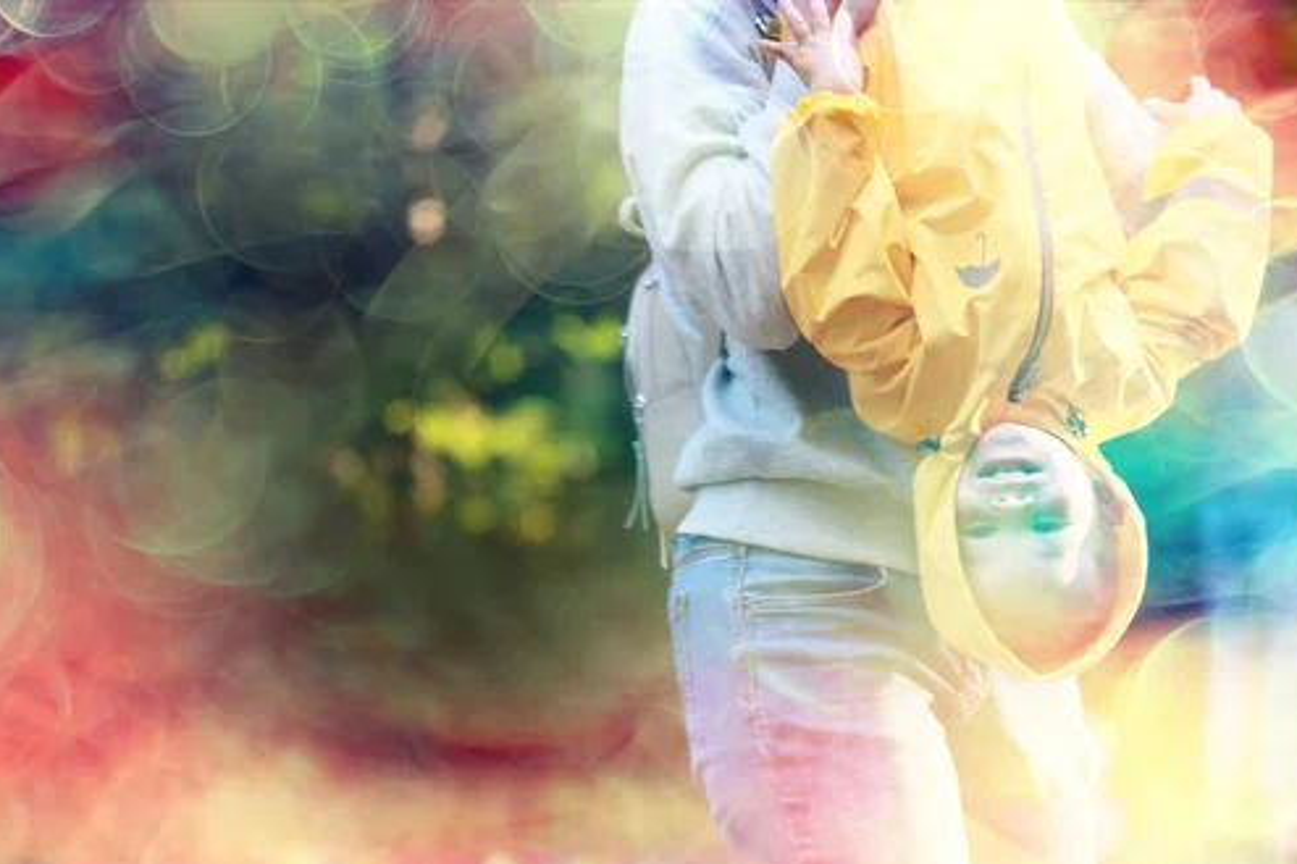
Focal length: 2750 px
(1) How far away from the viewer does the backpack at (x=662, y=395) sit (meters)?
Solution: 2.488 m
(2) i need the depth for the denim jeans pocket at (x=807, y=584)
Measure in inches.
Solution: 91.7 in
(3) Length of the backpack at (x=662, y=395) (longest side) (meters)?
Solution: 0.334 m
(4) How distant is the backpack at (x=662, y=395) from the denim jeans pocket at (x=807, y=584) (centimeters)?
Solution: 26.1 cm
